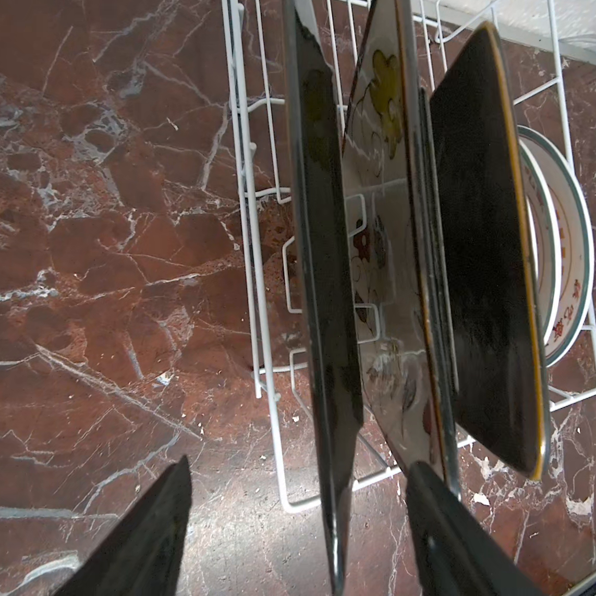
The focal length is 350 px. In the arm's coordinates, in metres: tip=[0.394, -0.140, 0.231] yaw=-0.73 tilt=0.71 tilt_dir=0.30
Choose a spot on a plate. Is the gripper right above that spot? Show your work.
Plate: pixel (562, 184)
Where the gripper would land: (188, 381)
Offset right in the picture ≈ 0.212 m
Offset up in the picture ≈ 0.126 m
Picture right, in the arm's axes = (cos(yaw), sin(yaw)) = (cos(-0.73), sin(-0.73)) = (0.745, -0.667)
Picture up, in the arm's axes = (-sin(yaw), cos(yaw)) = (0.667, 0.745)
Move = offset right × picture right + offset up × picture up = 0.212 × (0.745, -0.667) + 0.126 × (0.667, 0.745) = (0.242, -0.048) m
New position = tip + move = (0.394, -0.140) + (0.242, -0.048) = (0.636, -0.188) m
Distance to move = √(0.242² + (-0.048)²) = 0.247 m
Lined up (within 0.02 m)? 0.247 ≥ 0.02, so no
